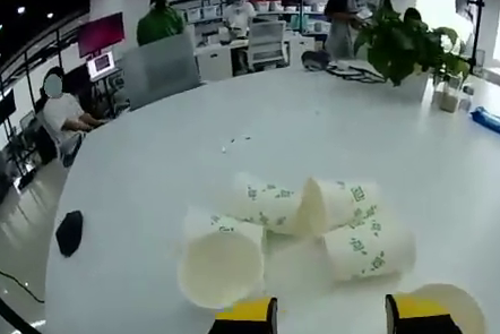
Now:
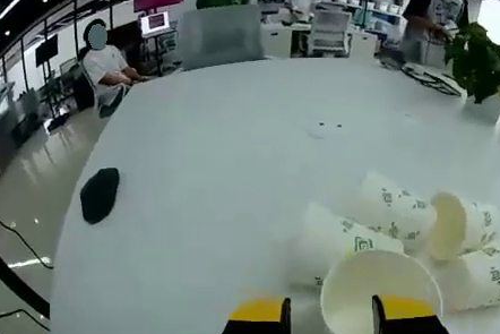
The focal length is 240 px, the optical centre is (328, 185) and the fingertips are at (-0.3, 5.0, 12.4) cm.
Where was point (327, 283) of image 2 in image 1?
[181, 266]
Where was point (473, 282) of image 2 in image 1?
[332, 254]
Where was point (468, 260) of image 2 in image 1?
[329, 235]
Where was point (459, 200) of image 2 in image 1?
[317, 182]
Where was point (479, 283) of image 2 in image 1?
[339, 255]
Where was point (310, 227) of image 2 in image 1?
[187, 226]
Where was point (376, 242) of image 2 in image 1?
[237, 229]
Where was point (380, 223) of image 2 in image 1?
[251, 215]
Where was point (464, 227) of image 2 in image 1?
[323, 205]
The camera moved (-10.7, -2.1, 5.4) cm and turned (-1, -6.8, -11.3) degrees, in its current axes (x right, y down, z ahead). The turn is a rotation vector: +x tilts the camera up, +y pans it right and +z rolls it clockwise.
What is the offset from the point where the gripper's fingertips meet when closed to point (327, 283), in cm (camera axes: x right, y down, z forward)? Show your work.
In image 1: (181, 266)
Lens distortion: too large to triangulate
Depth by eye ≈ 12.9 cm
Right of the camera ≈ -0.1 cm
Down from the camera ≈ 5.6 cm
From the fingertips = (right, down, depth) − fingertips = (-0.1, 5.6, 12.9) − (-0.3, 5.0, 12.4) = (0.2, 0.6, 0.5) cm
Between the fingers? yes
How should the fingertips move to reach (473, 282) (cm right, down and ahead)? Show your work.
In image 1: (332, 254)
Lens distortion: too large to triangulate
Depth by eye ≈ 16.7 cm
Right of the camera ≈ 12.5 cm
Down from the camera ≈ 8.4 cm
From the fingertips = (right, down, depth) − fingertips = (12.5, 8.4, 16.7) − (-0.3, 5.0, 12.4) = (12.8, 3.4, 4.3) cm
Between the fingers? no
